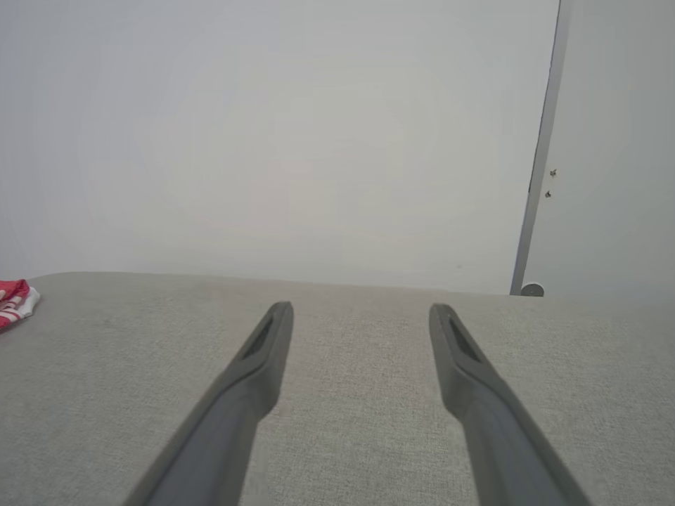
Q1. Less than 120 cm between the lens and the spot at (176, 159)? (Y/N)
A1. Y

Q2. How far does the camera sit from the spot at (672, 387), in centimeters?
A2. 26.7

Q3. Is the spot at (452, 230) nearer the camera than the spot at (39, 478) is? (Y/N)
A3. N

Q4. How far would I have to move to get from the spot at (176, 159) to the spot at (628, 150) in a straight line, in centimeters?
A4. 78.5

Q5. How far are the spot at (672, 387) and the spot at (292, 156) from each other, in centimeters?
A5. 57.4

Q6. Is the spot at (628, 150) less than 100 cm from the camera? (Y/N)
A6. Y

Q7. Please tell me the depth of the spot at (264, 265) as seen from the camera. Measure in centimeters.
A7. 70.9

Q8. How far off is the spot at (452, 230) from the spot at (264, 265), in centimeters?
A8. 36.9

